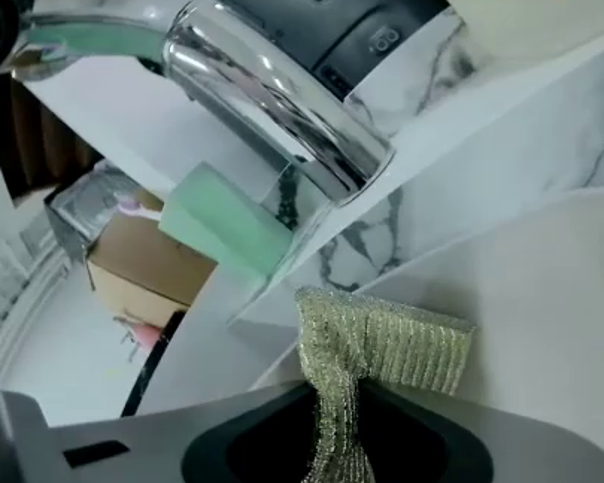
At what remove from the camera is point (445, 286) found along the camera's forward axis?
0.09 metres

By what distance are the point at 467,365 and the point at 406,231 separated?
0.08m

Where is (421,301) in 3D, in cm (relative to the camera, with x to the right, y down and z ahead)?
(5.6, 2.9, 9.5)

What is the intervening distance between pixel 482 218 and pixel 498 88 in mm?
56

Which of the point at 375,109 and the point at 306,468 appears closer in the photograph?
the point at 306,468

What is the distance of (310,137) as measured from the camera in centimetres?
11.3

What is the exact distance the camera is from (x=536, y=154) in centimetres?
5.3

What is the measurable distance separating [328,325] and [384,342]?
0.094 ft

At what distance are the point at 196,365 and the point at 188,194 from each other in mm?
155

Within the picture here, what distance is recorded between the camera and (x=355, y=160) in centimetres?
11.2

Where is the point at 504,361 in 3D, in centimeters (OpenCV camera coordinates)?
(8.9, 5.3, 6.7)

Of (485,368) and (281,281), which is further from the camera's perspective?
(281,281)

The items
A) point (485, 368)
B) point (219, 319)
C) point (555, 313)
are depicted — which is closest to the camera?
point (555, 313)

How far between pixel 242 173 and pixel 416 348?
736 mm

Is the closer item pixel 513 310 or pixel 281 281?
pixel 513 310

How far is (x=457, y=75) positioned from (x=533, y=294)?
0.13 meters

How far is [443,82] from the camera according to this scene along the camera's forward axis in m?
0.11

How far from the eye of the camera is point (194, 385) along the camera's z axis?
0.18m

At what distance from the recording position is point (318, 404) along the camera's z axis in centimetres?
8.7

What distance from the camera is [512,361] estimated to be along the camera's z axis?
6.4 centimetres

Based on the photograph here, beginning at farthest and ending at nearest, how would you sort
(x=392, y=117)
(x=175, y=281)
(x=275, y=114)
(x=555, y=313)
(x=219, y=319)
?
(x=175, y=281)
(x=219, y=319)
(x=392, y=117)
(x=275, y=114)
(x=555, y=313)

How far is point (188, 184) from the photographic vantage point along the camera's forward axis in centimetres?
16.4

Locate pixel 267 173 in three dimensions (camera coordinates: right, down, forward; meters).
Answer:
(-0.122, -0.235, 0.791)
